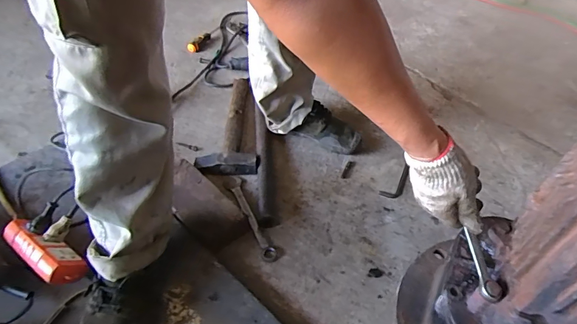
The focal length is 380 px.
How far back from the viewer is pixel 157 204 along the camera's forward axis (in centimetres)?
58.8

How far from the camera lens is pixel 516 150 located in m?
0.946

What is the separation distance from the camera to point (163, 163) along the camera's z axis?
565mm

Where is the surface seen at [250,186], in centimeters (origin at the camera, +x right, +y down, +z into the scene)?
(-8.3, 5.6, 85.9)

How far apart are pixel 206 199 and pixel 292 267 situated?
22.0 centimetres

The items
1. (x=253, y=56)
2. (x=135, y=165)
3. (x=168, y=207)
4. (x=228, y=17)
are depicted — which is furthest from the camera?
(x=228, y=17)

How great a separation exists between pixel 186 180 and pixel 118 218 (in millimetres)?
273

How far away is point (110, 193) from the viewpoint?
1.782 ft

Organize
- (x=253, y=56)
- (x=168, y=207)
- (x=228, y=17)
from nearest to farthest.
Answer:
(x=168, y=207) → (x=253, y=56) → (x=228, y=17)

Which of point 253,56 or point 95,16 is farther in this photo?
point 253,56

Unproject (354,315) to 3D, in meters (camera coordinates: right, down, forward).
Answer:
(0.119, 0.274, 0.666)

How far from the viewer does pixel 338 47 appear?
307 mm

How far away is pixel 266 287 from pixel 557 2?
185.0 centimetres

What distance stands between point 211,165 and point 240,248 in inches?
8.16

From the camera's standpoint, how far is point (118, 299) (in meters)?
0.571

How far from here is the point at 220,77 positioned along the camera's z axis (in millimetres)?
1115

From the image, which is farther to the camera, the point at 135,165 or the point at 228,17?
the point at 228,17

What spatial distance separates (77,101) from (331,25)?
321mm

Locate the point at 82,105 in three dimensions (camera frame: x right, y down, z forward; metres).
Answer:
(-0.234, -0.065, 0.461)

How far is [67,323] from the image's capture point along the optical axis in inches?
25.09

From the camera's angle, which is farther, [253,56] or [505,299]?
[253,56]

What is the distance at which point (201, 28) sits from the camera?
4.350ft

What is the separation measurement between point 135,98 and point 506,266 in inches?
18.85
